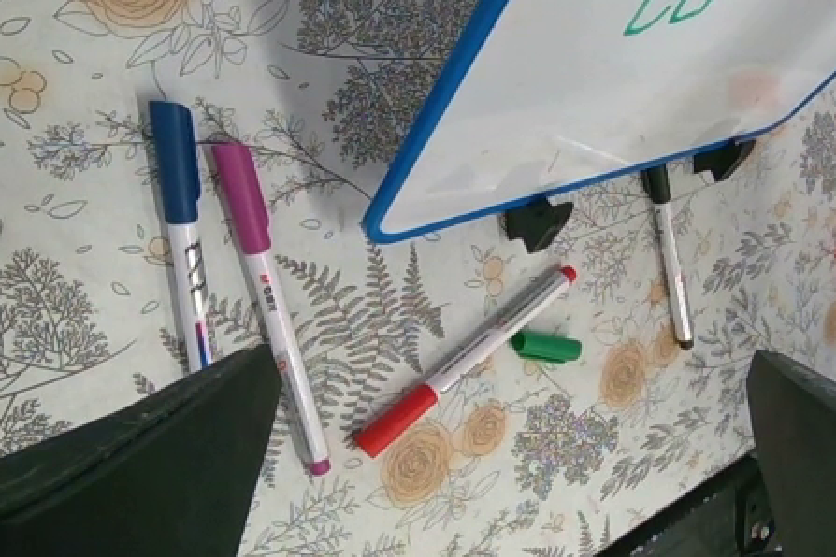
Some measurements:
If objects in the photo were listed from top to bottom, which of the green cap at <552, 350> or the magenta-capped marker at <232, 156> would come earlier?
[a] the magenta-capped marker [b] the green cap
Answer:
a
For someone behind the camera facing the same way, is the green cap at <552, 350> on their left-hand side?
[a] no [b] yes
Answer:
a
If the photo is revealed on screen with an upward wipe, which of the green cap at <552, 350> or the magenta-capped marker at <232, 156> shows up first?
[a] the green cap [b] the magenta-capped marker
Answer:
a
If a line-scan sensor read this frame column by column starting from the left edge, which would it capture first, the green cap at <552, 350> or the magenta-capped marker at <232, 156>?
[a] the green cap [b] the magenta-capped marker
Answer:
b
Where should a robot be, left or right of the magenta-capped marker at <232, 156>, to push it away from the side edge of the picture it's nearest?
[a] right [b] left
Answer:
b
